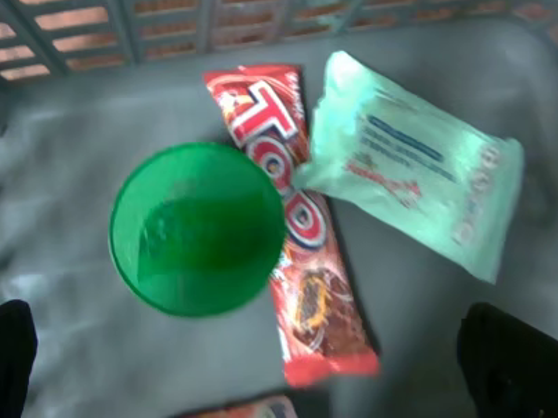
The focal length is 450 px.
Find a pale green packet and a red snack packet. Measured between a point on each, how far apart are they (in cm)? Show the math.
Pale green packet: pixel (403, 162), depth ≈ 23.6 cm
Red snack packet: pixel (325, 344), depth ≈ 24.1 cm
Difference across the image ≈ 10.6 cm
Depth difference = 24.1 - 23.6 = 0.5 cm
Straight-line distance = √(difference across the image² + depth difference²) = √(10.6² + 0.5²) = 10.6 cm
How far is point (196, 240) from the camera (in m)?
0.16
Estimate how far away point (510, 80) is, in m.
0.28
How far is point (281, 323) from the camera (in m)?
0.24
